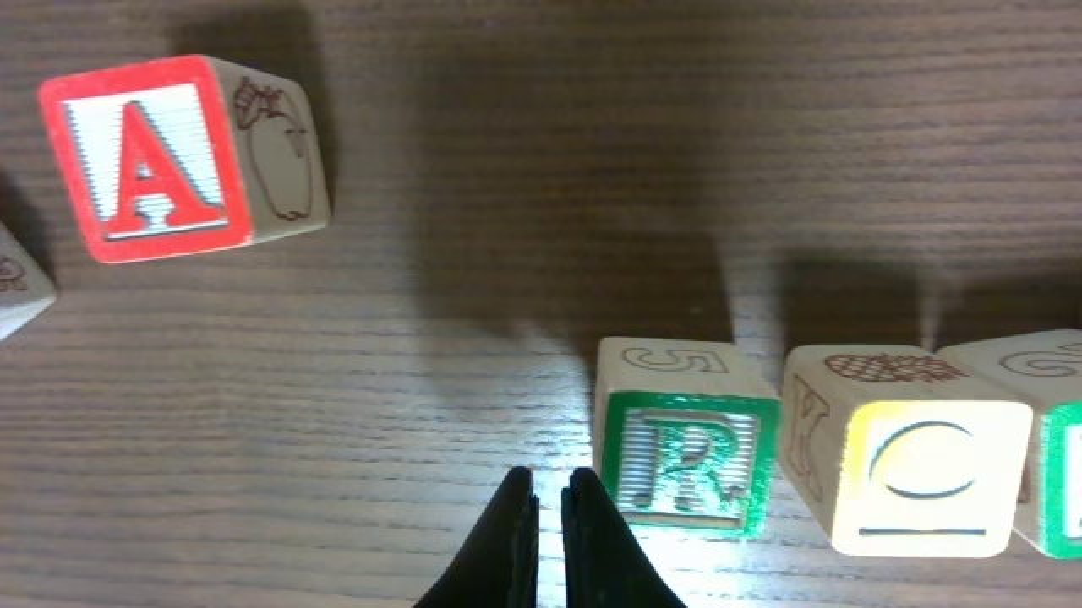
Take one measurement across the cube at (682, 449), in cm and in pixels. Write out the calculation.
Real size ≈ 3.7 cm
Edges: (676, 525), (693, 341)
Apparent size = sqrt((693 - 676)^2 + (525 - 341)^2) = 185 px
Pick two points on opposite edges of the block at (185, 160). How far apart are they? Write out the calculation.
Real size ≈ 3.0 cm
Edges: (167, 59), (202, 252)
Apparent size = sqrt((202 - 167)^2 + (252 - 59)^2) = 196 px
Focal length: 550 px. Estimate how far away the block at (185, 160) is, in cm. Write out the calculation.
Distance from the camera = focal length * real size / apparent size = 550 * 3.0 / 196 = 8.4 cm
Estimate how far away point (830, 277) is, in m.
0.116
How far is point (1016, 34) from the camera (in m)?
0.104
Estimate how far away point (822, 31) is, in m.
0.105
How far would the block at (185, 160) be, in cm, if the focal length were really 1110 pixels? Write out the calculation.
Distance from the camera = focal length * real size / apparent size = 1110 * 3.0 / 196 = 17.0 cm
